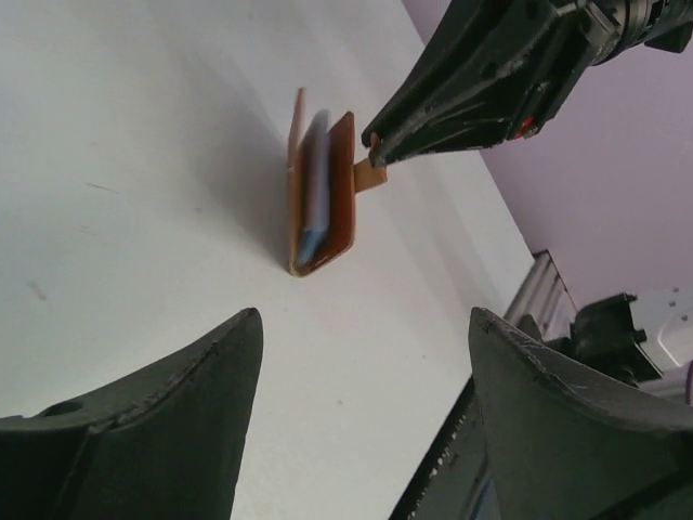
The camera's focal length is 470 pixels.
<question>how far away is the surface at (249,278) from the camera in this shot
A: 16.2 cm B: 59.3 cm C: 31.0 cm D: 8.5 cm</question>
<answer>C</answer>
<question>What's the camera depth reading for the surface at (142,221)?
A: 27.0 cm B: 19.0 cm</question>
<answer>A</answer>
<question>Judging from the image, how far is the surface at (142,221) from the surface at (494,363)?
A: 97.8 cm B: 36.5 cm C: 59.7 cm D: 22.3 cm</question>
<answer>D</answer>
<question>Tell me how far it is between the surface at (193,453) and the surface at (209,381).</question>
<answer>1.5 cm</answer>
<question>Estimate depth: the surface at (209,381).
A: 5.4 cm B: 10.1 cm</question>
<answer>B</answer>
